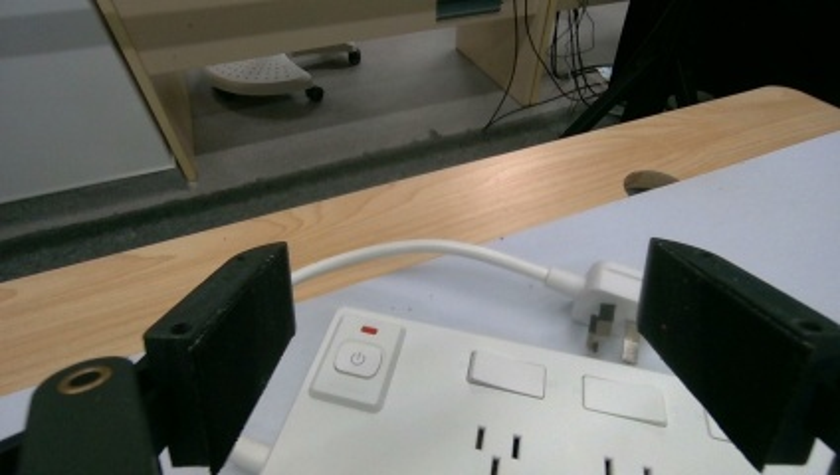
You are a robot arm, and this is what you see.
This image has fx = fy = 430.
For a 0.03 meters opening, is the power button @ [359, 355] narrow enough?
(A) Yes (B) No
A
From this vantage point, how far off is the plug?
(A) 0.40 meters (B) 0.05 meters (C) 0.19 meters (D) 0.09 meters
C
